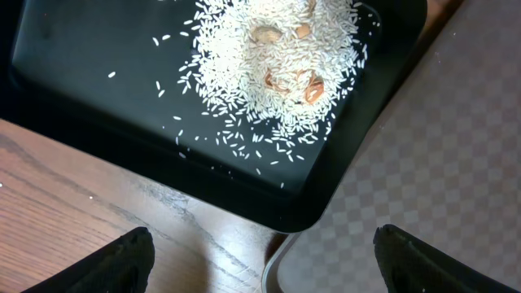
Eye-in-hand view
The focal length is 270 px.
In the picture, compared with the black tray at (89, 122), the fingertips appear lower.
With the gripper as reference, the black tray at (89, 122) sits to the left.
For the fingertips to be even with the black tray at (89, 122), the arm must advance 0.124 meters.
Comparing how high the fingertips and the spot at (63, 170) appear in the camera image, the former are lower.
